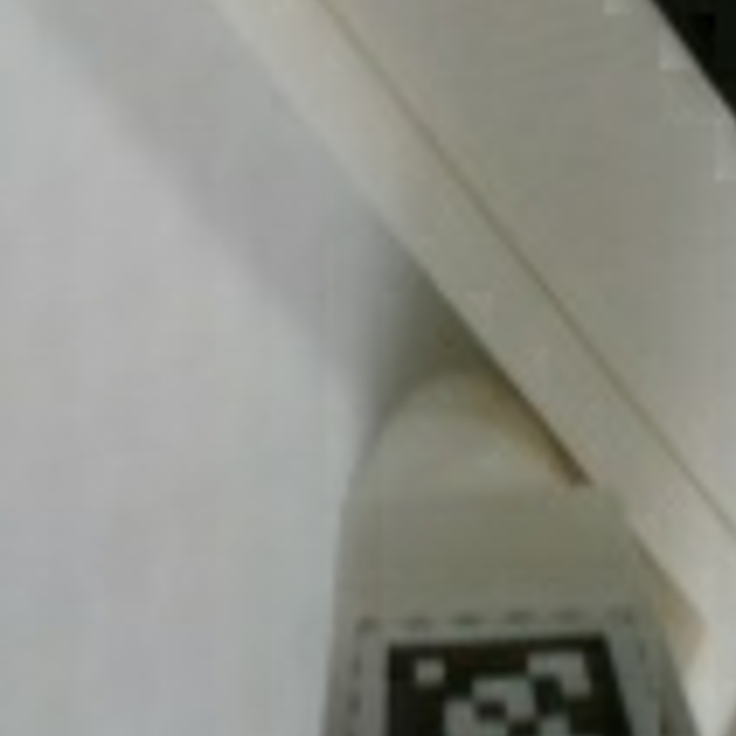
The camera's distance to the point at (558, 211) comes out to 4.8 inches.
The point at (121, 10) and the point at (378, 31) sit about 1.6 inches from each other.
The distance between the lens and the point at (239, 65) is 5.7 inches.
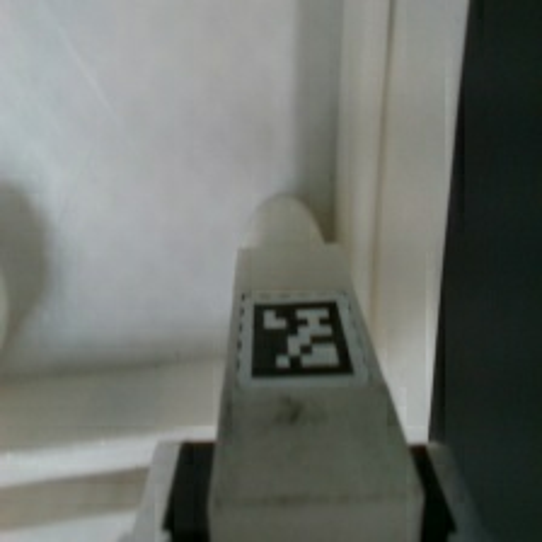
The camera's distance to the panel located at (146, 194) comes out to 5.3 inches.
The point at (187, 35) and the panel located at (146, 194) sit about 1.3 inches from each other.
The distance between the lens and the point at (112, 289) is 5.5 inches.
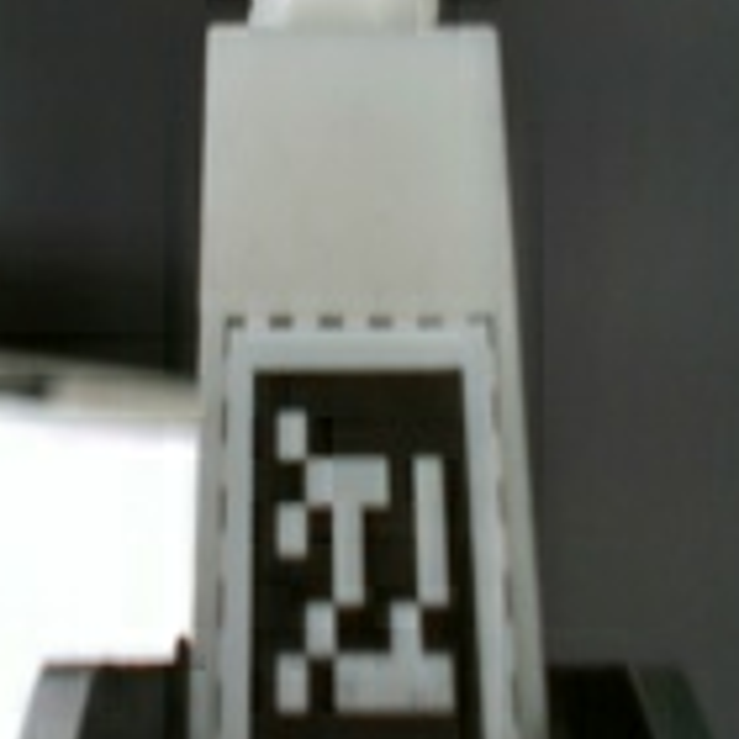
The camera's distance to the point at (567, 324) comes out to 8.4 inches.
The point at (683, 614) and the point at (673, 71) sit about 3.1 inches from each other.
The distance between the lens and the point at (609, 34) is 8.3 inches.
